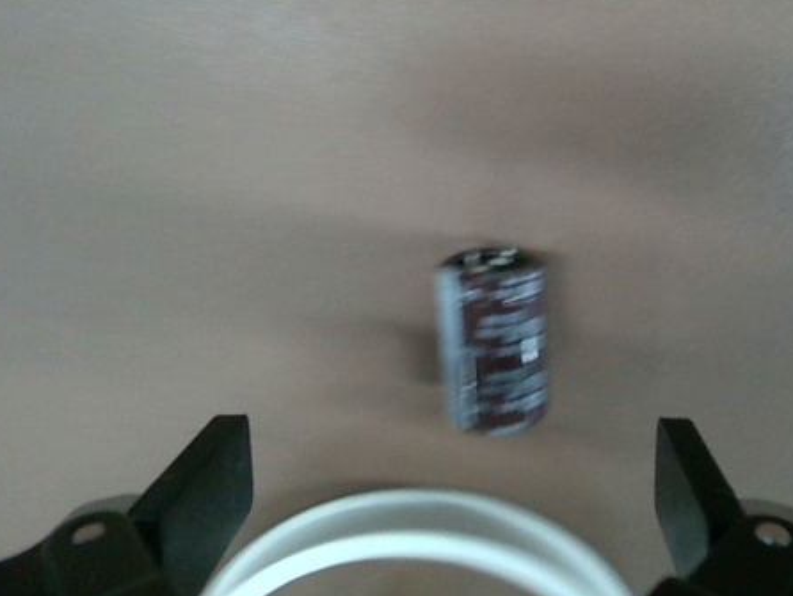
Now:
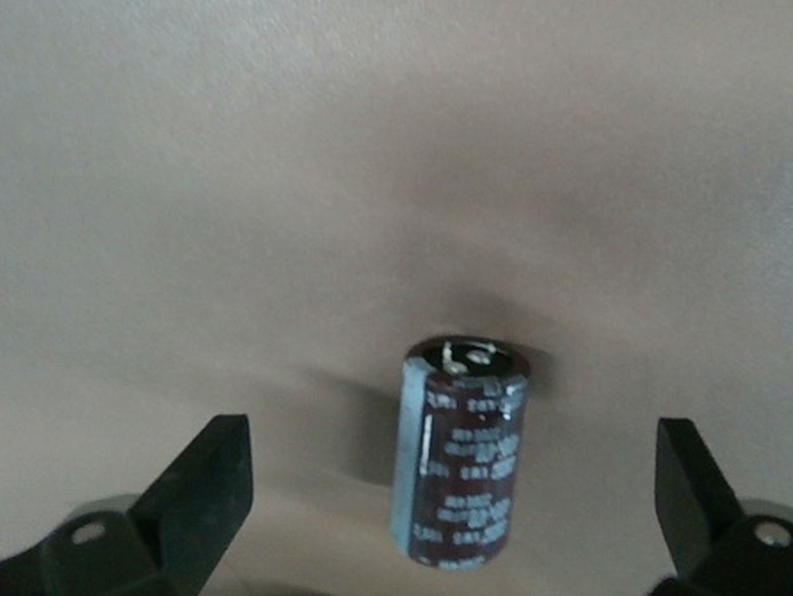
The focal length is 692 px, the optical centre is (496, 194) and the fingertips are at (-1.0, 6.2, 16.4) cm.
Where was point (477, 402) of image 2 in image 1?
[501, 292]
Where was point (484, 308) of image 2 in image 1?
[501, 224]
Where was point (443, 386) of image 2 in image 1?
[468, 283]
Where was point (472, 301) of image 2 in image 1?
[489, 220]
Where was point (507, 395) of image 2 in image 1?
[528, 283]
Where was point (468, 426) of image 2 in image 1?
[495, 312]
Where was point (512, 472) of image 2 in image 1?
[543, 347]
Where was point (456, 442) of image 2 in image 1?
[486, 327]
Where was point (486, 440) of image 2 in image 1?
[513, 322]
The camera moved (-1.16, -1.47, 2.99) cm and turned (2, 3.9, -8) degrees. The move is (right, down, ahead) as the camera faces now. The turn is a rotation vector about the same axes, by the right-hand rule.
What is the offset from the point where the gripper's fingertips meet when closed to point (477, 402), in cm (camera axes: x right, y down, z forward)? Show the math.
Match in image 1: (501, 292)
Lens distortion: small
Corrected for the turn = (501, 292) rotated by (-2, -3.9, 8) degrees = (438, 313)
Disparity in y = 313 - 402 = -89 px
Pixels from centre = 313 - 194 = 119 px
Depth = (focal length × move down - pixels from centre × move ahead) / disparity = (692 × (-1.47) - 119 × 2.99) / (-89) = (-1017.24 - 355.81) / (-89) = -1373.05 / (-89) = 15.4 cm
Right of the camera = (x - centre x) × depth / focal length = (477 - 496) × 15.4 / 692 = -0.4 cm
Down from the camera = (y - centre y) × depth / focal length = (402 - 194) × 15.4 / 692 = 4.6 cm
From the fingertips = (right, down, depth) - fingertips = (-0.4, 4.6, 15.4) - (-1.0, 6.2, 16.4) = (0.6, -1.6, -1.0) cm
Would closing now pinch that exact spot? maybe
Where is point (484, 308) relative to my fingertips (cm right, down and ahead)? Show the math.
Match in image 1: (501, 224)
Lens distortion: small
Corrected for the turn = (501, 224) rotated by (-2, -3.9, 8) degrees = (448, 245)
Disparity in y = 245 - 308 = -63 px
Pixels from centre = 245 - 194 = 51 px
Depth = (focal length × move down - pixels from centre × move ahead) / disparity = (692 × (-1.47) - 51 × 2.99) / (-63) = (-1017.24 - 152.49) / (-63) = -1169.73 / (-63) = 18.6 cm
Right of the camera = (x - centre x) × depth / focal length = (484 - 496) × 18.6 / 692 = -0.3 cm
Down from the camera = (y - centre y) × depth / focal length = (308 - 194) × 18.6 / 692 = 3.1 cm
From the fingertips = (right, down, depth) - fingertips = (-0.3, 3.1, 18.6) - (-1.0, 6.2, 16.4) = (0.7, -3.1, 2.2) cm
Would closing now pinch that exact spot? no
